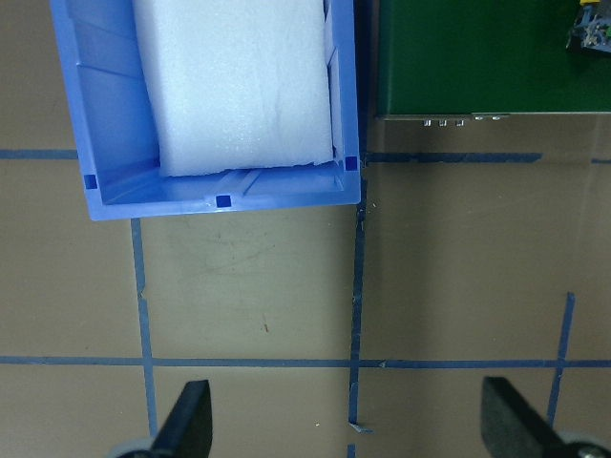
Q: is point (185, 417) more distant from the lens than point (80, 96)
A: No.
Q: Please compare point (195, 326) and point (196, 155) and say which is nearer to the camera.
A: Point (196, 155).
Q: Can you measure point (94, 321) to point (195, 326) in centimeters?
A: Roughly 11.5 cm.
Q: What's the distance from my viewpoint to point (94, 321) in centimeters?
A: Roughly 50.2 cm.
